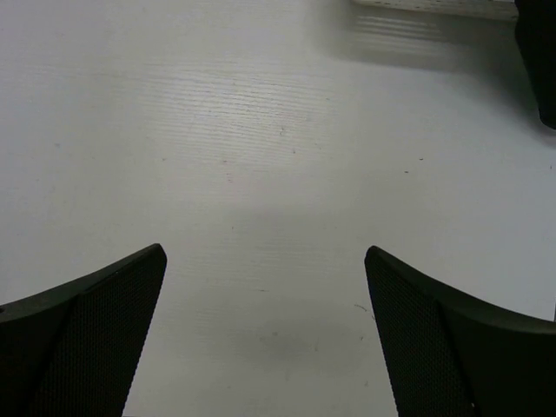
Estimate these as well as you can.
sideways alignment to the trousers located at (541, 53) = 23.6cm right
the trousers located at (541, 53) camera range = 29.6cm
